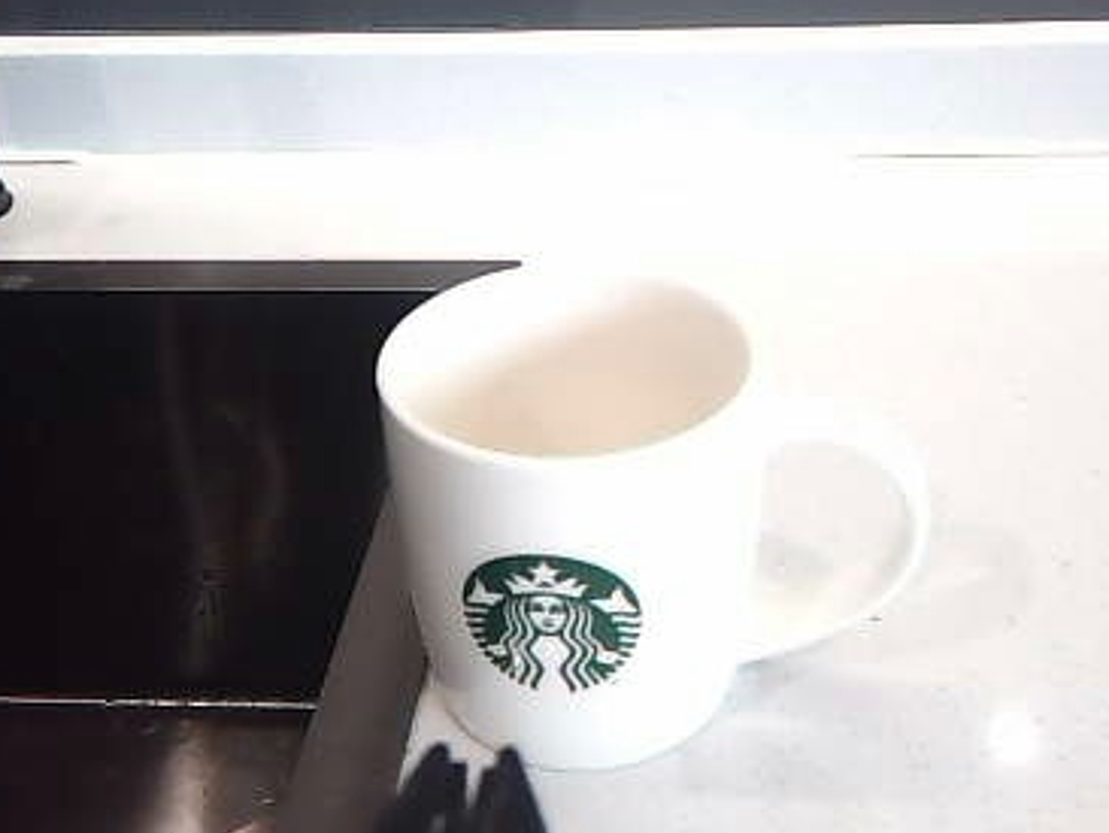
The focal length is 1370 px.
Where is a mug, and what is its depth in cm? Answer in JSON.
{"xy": [586, 428], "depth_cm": 35.0}
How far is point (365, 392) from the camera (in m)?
0.528
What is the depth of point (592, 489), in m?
0.273
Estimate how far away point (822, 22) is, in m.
0.619
